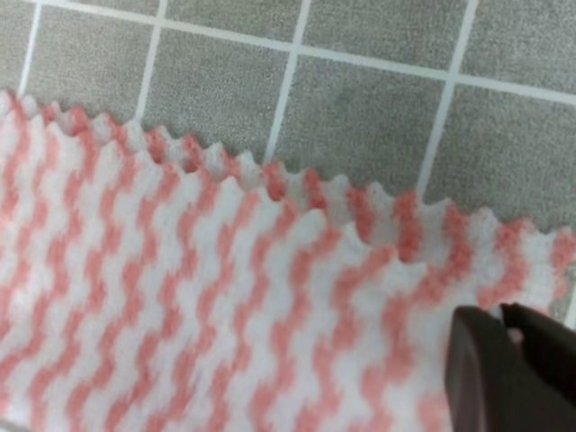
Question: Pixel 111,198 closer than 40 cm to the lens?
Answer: Yes

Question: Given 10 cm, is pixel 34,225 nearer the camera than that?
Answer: No

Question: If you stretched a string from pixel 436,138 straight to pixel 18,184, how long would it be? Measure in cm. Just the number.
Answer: 14

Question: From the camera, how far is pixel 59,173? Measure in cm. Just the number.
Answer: 19

